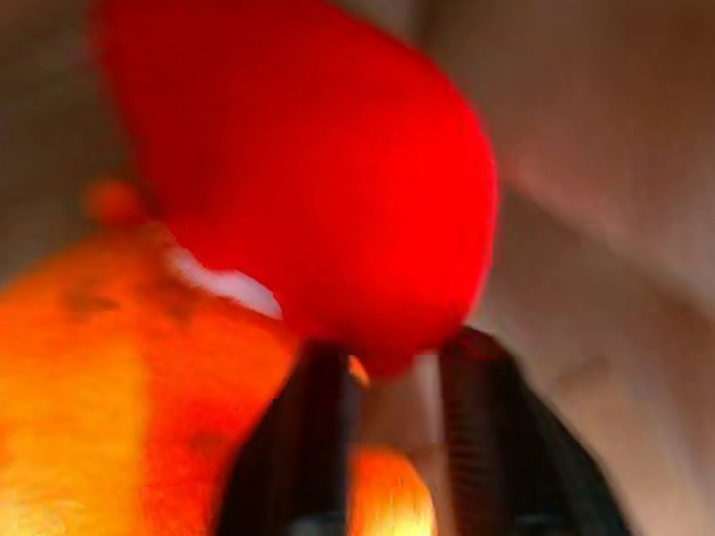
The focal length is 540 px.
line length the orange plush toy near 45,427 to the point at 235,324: 0.04 m.
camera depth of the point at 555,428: 0.07 m.
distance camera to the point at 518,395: 0.08 m.
